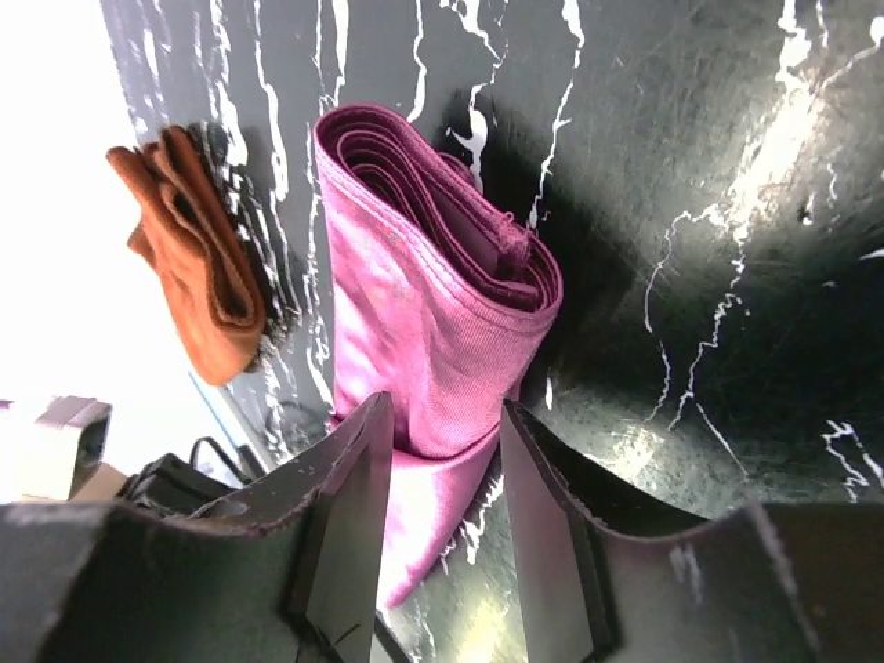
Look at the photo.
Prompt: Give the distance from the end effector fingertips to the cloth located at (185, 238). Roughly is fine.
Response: 24 cm

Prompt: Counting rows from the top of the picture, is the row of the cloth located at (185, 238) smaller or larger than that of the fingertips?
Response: smaller

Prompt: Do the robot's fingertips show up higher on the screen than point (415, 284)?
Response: no

